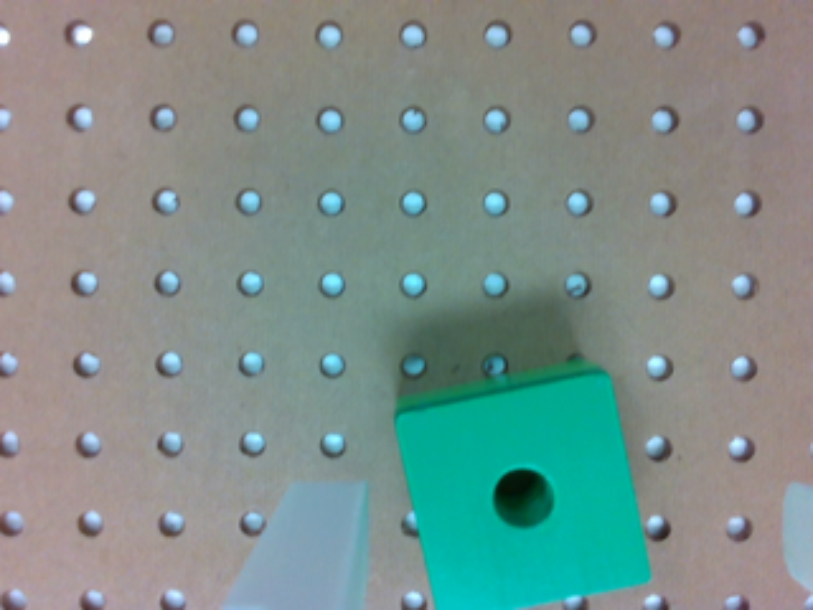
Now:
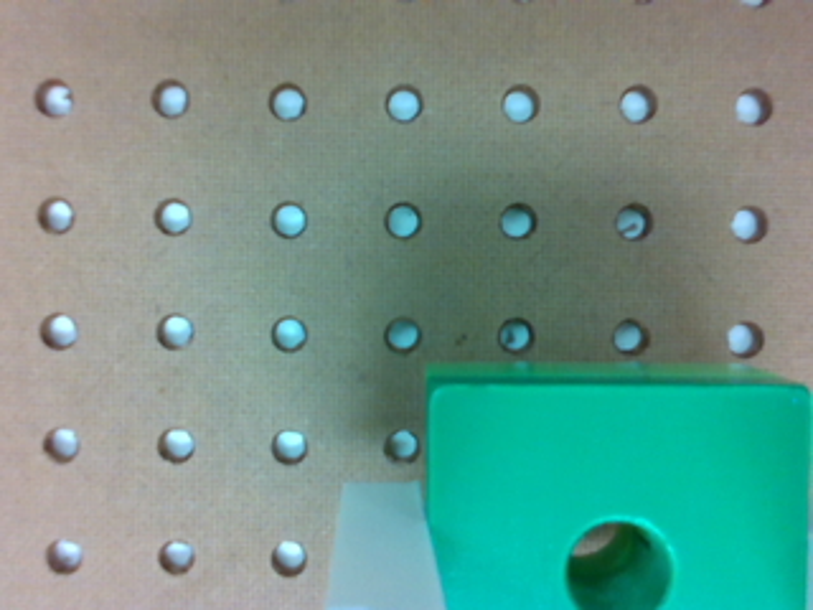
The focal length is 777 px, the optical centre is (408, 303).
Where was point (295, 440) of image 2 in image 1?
[337, 440]
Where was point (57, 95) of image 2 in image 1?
[167, 197]
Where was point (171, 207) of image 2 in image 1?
[248, 275]
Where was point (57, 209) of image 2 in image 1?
[167, 278]
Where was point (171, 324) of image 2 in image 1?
[248, 358]
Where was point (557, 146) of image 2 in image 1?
[522, 232]
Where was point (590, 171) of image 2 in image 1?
[546, 250]
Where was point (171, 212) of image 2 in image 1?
[248, 279]
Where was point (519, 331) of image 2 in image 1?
[497, 362]
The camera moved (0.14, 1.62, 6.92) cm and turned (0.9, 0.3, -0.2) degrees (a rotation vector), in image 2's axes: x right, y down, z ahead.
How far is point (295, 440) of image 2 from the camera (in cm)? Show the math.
Match in image 1: (337, 440)
Lens distortion: small
With the camera's turn undone = (337, 440) rotated by (-0.9, -0.3, 0.2) degrees = (332, 452)
Shift in x = 332 − 295 = 37 px
Pixels from centre = 332 − 408 = -76 px
Depth = (focal length × move right − pixels from centre × move ahead) ÷ shift = (777 × 0.14 − (-76) × 6.92) ÷ 37 = (108.78 − (-525.92)) ÷ 37 = 634.7 ÷ 37 = 17.2 cm
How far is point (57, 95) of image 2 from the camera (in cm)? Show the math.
Match in image 1: (167, 197)
Lens distortion: small
With the camera's turn undone = (167, 197) rotated by (-0.9, -0.3, 0.2) degrees = (163, 208)
Shift in y = 208 − 95 = 113 px
Pixels from centre = 208 − 303 = -95 px
Depth = (focal length × move down − pixels from centre × move ahead) ÷ shift = (777 × 1.62 − (-95) × 6.92) ÷ 113 = (1258.74 − (-657.4)) ÷ 113 = 1916.14 ÷ 113 = 17.0 cm
